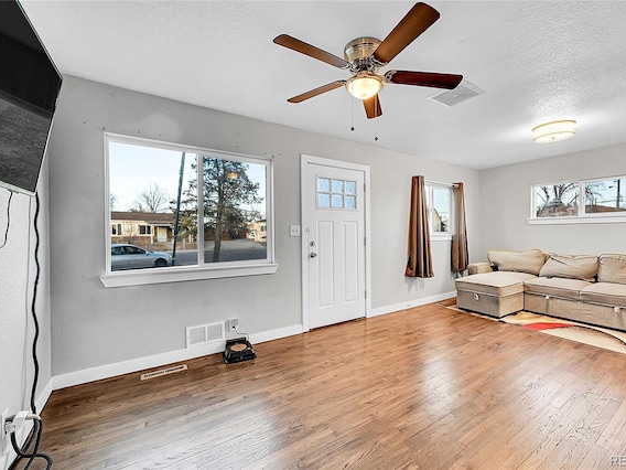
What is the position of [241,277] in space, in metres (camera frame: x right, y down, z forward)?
(-0.71, 0.43, 3.03)

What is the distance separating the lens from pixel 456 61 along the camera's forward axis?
2018mm

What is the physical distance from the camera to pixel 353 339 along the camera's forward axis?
3202mm

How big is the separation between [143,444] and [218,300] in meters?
1.33

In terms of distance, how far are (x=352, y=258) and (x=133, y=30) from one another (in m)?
3.02

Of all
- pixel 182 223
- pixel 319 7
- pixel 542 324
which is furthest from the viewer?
pixel 542 324

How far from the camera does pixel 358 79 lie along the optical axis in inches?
70.9

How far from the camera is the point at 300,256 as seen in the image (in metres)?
3.40

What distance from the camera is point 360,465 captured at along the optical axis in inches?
57.4

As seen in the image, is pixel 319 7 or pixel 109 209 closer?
pixel 319 7

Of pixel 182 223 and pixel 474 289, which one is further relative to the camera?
pixel 474 289

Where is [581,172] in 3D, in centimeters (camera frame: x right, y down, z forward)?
(408, -94, 421)

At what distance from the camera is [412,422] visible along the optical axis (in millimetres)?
1767

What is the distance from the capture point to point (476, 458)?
4.80ft

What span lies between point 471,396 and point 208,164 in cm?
295

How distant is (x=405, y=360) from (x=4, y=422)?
2616 millimetres

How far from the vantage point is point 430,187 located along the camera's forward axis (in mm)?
4828

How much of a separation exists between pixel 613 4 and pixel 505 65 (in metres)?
0.62

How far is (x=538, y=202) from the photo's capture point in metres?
4.78

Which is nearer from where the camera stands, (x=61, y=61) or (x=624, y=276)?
(x=61, y=61)

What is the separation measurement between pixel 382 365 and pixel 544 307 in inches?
110

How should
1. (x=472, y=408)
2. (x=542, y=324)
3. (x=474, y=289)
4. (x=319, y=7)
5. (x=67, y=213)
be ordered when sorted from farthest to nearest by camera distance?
(x=474, y=289)
(x=542, y=324)
(x=67, y=213)
(x=472, y=408)
(x=319, y=7)

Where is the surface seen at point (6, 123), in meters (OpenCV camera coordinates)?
(-1.12, -0.41, 1.14)
